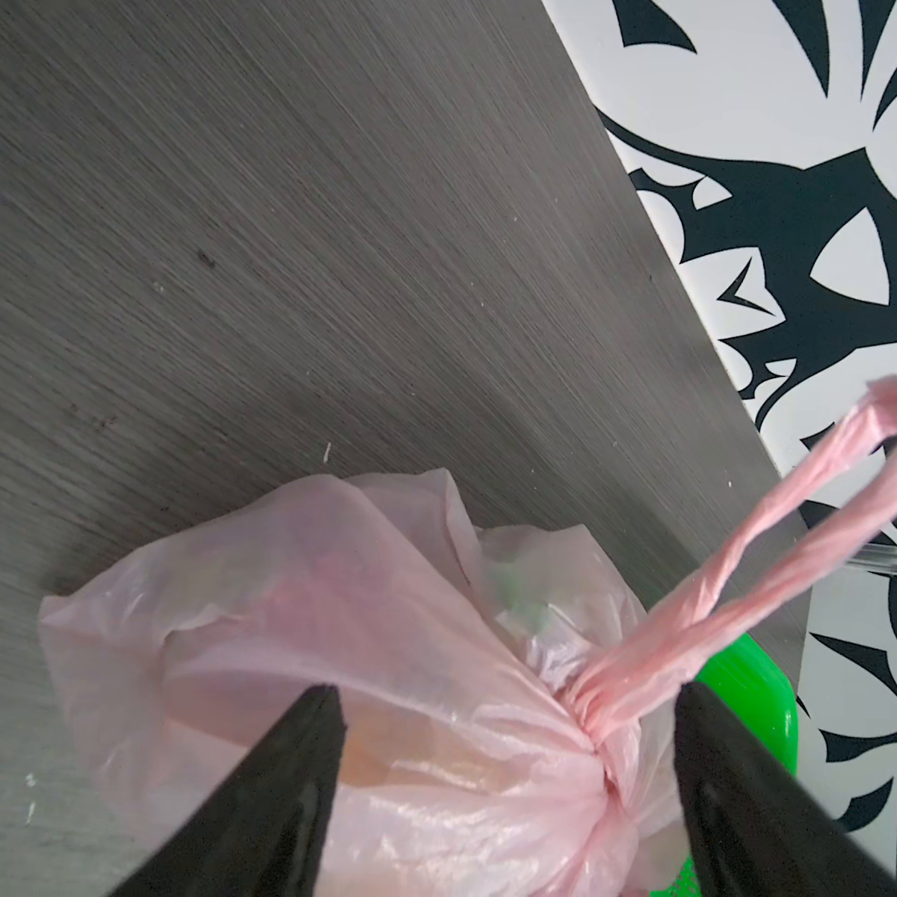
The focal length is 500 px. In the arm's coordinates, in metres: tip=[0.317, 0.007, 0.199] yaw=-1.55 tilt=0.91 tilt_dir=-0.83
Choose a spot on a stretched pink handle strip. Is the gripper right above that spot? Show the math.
Stretched pink handle strip: pixel (605, 702)
Going straight down, the gripper lands at: (209, 576)
Error right in the image ≈ 0.086 m
Error up in the image ≈ -0.033 m
Image right, in the arm's axes = (cos(yaw), sin(yaw)) = (cos(-1.55), sin(-1.55)) = (0.021, -1.000)
Image up, in the arm's axes = (-sin(yaw), cos(yaw)) = (1.000, 0.021)
Move = error right * image right + error up * image up = 0.086 * (0.021, -1.000) + (-0.033) * (1.000, 0.021) = (-0.031, -0.087) m
Target = tip + move = (0.317, 0.007) + (-0.031, -0.087) = (0.286, -0.080) m
Length of the move = sqrt((-0.031)^2 + (-0.087)^2) = 0.092 m
Lined up (within 0.02 m)? 0.092 >= 0.02, so no
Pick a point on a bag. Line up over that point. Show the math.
Bag: pixel (505, 783)
Going straight down, the gripper lands at: (209, 576)
Error right in the image ≈ 0.054 m
Error up in the image ≈ -0.052 m
Image right, in the arm's axes = (cos(yaw), sin(yaw)) = (cos(-1.55), sin(-1.55)) = (0.021, -1.000)
Image up, in the arm's axes = (-sin(yaw), cos(yaw)) = (1.000, 0.021)
Move = error right * image right + error up * image up = 0.054 * (0.021, -1.000) + (-0.052) * (1.000, 0.021) = (-0.051, -0.055) m
Target = tip + move = (0.317, 0.007) + (-0.051, -0.055) = (0.266, -0.048) m
Length of the move = sqrt((-0.051)^2 + (-0.055)^2) = 0.075 m
Lined up already (within 0.02 m)? 0.075 >= 0.02, so no
